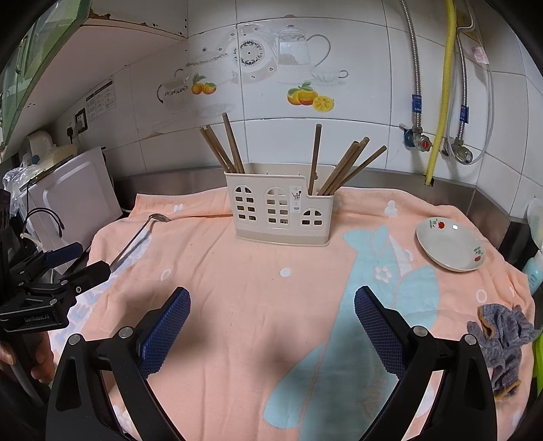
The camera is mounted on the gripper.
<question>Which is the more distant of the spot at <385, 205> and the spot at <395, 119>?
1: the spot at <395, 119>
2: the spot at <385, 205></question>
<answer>2</answer>
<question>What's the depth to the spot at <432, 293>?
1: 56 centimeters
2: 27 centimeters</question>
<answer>2</answer>
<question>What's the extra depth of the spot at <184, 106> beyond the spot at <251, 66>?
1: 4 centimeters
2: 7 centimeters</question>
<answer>2</answer>
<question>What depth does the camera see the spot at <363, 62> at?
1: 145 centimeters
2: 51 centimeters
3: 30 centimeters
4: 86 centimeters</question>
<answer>3</answer>
